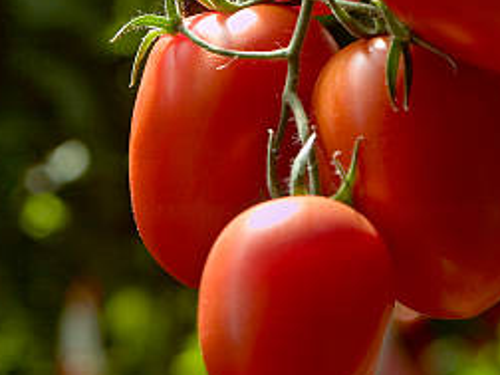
- how far apart the plum tomato at (437,171) and the red tomato at (209,129)
Tell me briefly.
- It comes to 5.9 centimeters.
- how far is the cluster of tomatoes at (374,98) from the point at (465,92) in real life
Tell me briefly.
- Roughly 2.0 centimeters.
- What's the depth of the red tomato at (209,129) in this frame? Tell me briefly.
- 50.5 centimeters.
- What depth does the camera see the cluster of tomatoes at (374,98) at? Tell me briefly.
- The cluster of tomatoes at (374,98) sits about 48.0 centimeters away.
- how far between the point at (229,72) and the point at (443,221)
Tell me briefly.
- 6.7 centimeters
- I'd like the distance from the camera to the point at (195,215). Tell me briefly.
- I'd say 50.5 centimeters.
- Tell me the distance from the viewpoint to the plum tomato at (437,171). Tell me briefly.
- That's 47.6 centimeters.
- From where this photo was taken, how far away is the point at (465,92)? Tell me briefly.
- Depth: 48.1 centimeters.
